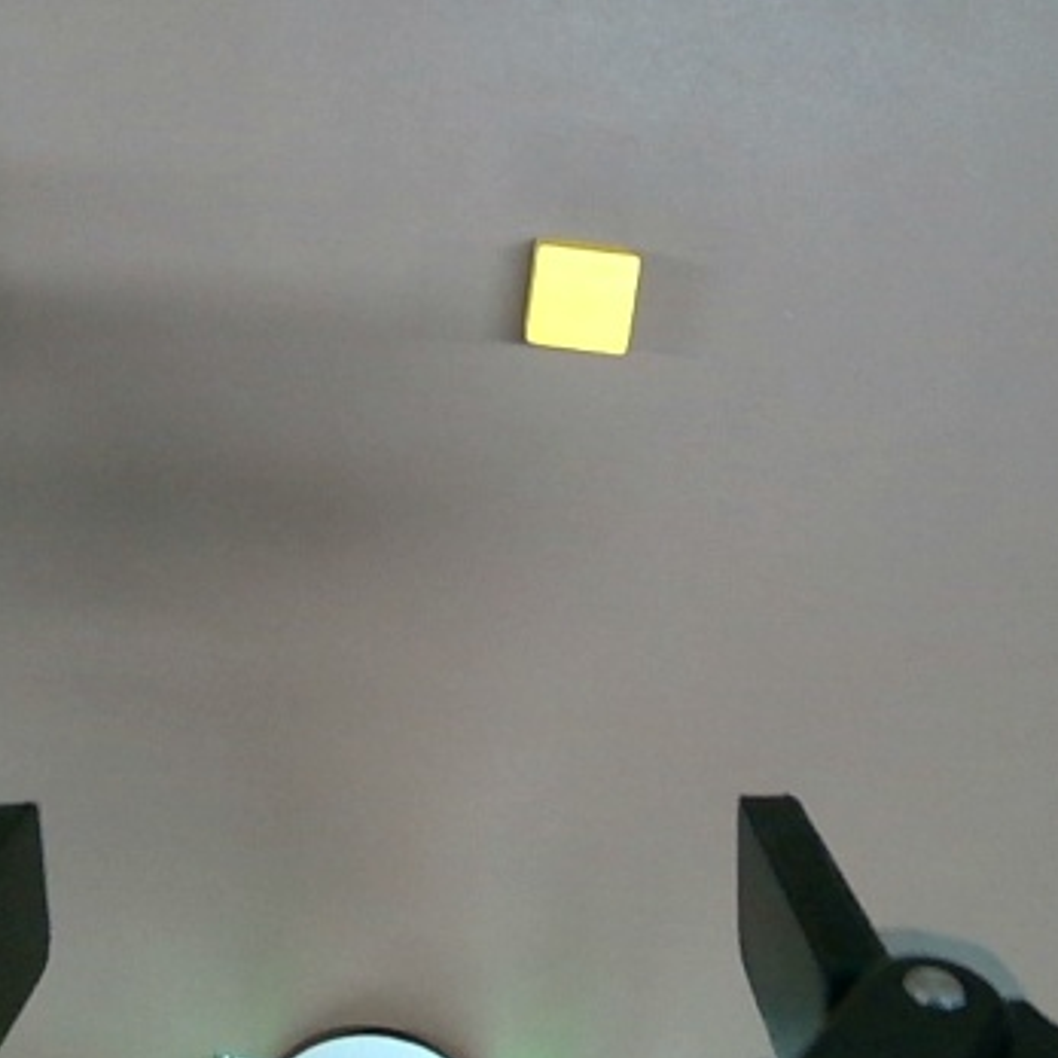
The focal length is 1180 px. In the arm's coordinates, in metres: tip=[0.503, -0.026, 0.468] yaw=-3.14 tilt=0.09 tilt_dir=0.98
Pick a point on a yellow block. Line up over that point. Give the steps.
Yellow block: at (580, 288)
Spot straight below the gripper: (487, 334)
Error right in the picture ~ 0.046 m
Error up in the picture ~ 0.029 m
Picture right, in the arm's axes = (cos(yaw), sin(yaw)) = (cos(-3.14), sin(-3.14)) = (-1.000, -0.002)
Picture up, in the arm's axes = (-sin(yaw), cos(yaw)) = (0.002, -1.000)
Move = error right * picture right + error up * picture up = 0.046 * (-1.000, -0.002) + 0.029 * (0.002, -1.000) = (-0.046, -0.029) m
Goal = tip + move = (0.503, -0.026) + (-0.046, -0.029) = (0.457, -0.055) m
Length of the move = sqrt((-0.046)**2 + (-0.029)**2) = 0.054 m
Lined up already (within 0.02 m)? 0.054 >= 0.02, so no
